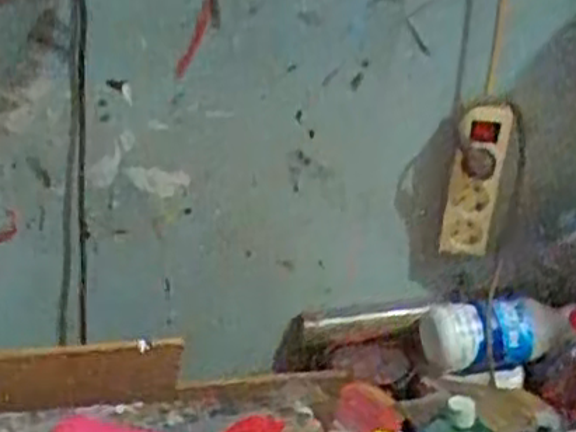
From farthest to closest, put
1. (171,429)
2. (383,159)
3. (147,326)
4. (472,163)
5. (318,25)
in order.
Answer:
1. (147,326)
2. (383,159)
3. (472,163)
4. (318,25)
5. (171,429)

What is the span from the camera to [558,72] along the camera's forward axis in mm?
906

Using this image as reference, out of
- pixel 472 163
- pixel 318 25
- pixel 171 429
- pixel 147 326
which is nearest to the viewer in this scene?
pixel 171 429

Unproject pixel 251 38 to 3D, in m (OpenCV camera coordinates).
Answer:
(-0.031, -0.149, 0.769)

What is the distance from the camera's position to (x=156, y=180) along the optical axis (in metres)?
0.948

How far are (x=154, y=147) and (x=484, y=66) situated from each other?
34.8 cm

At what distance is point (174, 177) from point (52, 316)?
0.305m

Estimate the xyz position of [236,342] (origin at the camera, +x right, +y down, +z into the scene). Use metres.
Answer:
(-0.064, 0.155, 1.116)

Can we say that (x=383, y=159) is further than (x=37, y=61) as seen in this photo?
Yes

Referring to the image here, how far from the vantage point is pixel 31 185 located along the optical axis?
92.4 centimetres

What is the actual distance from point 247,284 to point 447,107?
0.304 meters

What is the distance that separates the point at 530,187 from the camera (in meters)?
0.961

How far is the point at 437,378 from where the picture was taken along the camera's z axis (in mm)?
994

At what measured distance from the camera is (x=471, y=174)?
927 mm

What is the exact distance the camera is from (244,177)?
100.0cm

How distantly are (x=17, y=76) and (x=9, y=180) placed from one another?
0.357ft

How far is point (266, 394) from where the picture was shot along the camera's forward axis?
29.84 inches

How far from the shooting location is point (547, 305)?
39.70 inches

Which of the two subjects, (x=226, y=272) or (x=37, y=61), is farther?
(x=226, y=272)

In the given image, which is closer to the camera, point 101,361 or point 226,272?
point 101,361

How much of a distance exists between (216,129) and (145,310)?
302 mm

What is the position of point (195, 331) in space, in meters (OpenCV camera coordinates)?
(-0.111, 0.139, 1.092)

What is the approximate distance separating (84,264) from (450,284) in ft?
1.370
